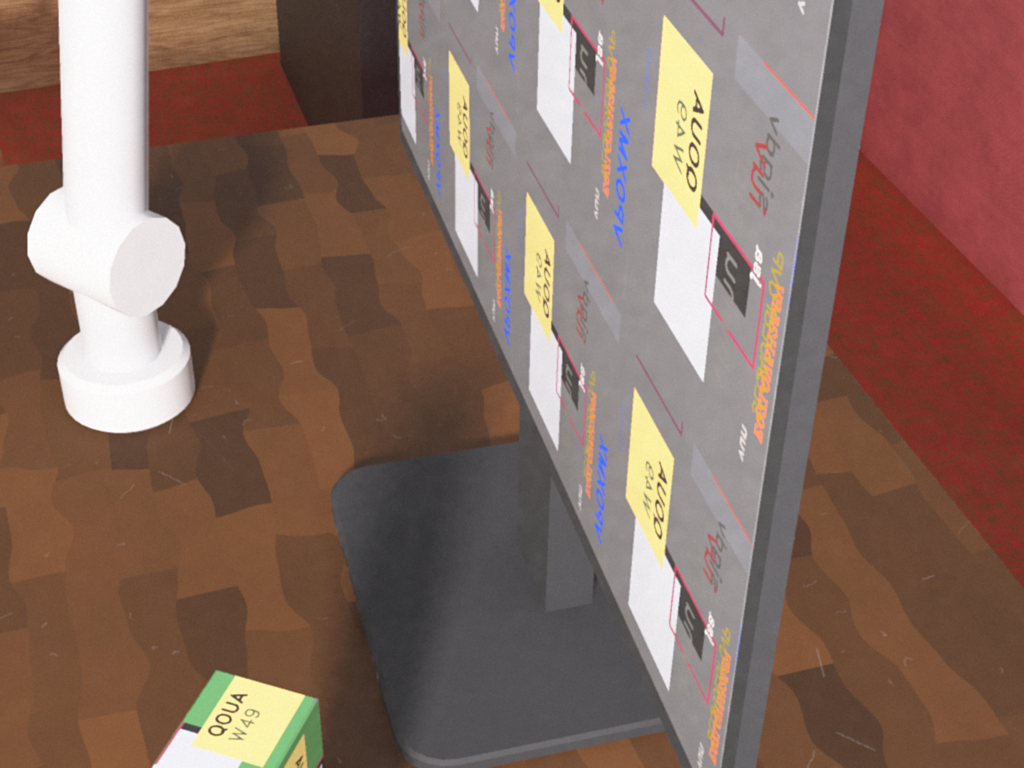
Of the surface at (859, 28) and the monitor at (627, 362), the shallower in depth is the surface at (859, 28).
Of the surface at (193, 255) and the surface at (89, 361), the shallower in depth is the surface at (89, 361).
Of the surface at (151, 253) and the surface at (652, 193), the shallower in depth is the surface at (652, 193).
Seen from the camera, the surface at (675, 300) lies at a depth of 20.1 in.
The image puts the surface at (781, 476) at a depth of 17.6 in.
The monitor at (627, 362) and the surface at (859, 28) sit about 8.7 in from each other.
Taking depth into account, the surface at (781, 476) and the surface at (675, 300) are 3.3 in apart.
